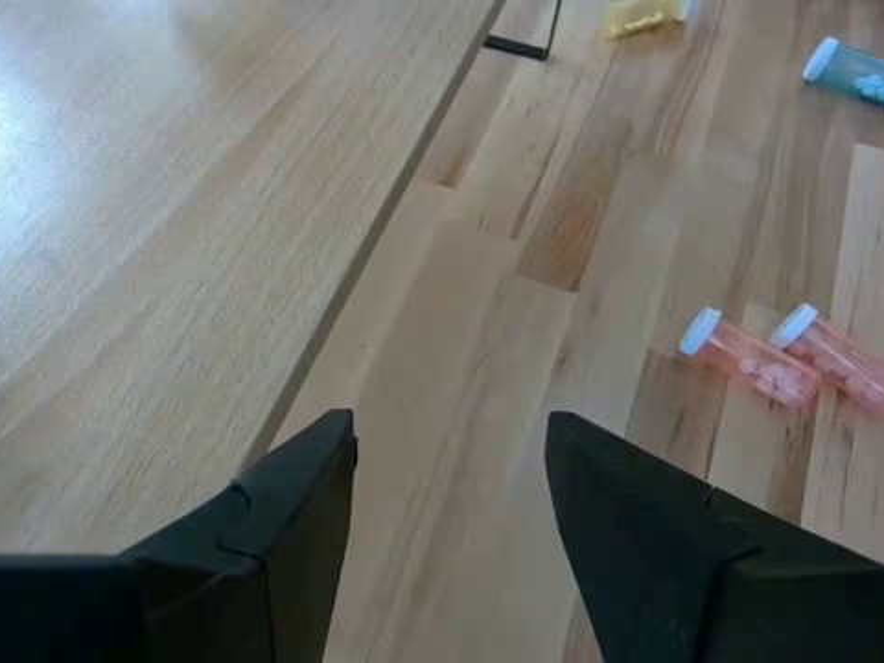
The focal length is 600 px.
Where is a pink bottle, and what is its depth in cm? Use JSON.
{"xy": [717, 341], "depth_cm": 31.8}
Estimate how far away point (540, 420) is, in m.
0.306
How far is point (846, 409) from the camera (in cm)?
30.1
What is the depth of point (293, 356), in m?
0.167
